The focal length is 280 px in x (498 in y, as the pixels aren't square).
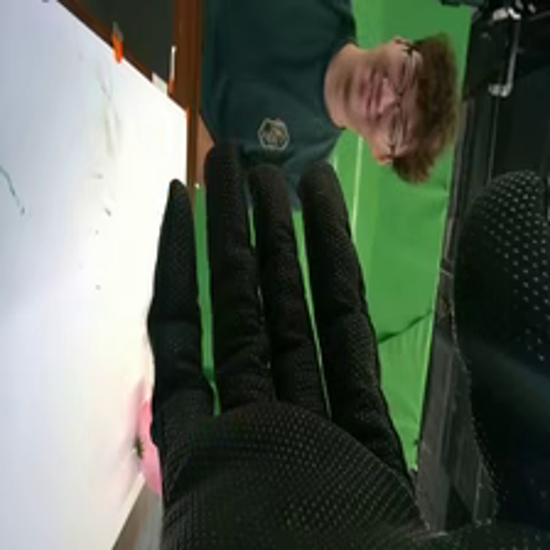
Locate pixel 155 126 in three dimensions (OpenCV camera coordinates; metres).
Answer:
(-0.151, -0.103, 0.343)

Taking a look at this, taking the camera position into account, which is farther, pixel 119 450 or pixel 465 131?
pixel 465 131

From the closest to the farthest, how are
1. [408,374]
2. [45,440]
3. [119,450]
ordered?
[45,440] → [119,450] → [408,374]

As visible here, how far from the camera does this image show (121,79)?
26.9cm

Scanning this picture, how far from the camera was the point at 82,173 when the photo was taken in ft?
0.739

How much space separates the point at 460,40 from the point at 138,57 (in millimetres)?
1501

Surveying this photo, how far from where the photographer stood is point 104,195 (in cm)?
25.5

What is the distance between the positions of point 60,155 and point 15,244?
0.049m

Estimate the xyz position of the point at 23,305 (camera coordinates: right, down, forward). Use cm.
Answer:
(-16.6, 1.2, 18.0)

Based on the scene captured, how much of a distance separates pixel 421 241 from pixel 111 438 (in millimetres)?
1486

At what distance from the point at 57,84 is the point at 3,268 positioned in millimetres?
81

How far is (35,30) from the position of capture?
17.7cm

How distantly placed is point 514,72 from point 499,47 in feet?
0.540

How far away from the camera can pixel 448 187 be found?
1.403 m

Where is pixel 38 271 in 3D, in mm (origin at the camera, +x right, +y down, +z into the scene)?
(-165, -1, 189)

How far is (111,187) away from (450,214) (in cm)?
297.1

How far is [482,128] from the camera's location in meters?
2.276

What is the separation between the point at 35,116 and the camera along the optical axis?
0.181 metres

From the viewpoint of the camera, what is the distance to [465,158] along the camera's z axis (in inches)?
96.75

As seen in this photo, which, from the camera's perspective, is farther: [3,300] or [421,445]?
[421,445]

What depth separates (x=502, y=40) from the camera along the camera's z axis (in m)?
2.067

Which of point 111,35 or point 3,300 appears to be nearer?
point 3,300

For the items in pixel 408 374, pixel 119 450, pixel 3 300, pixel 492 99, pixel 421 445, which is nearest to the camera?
pixel 3 300
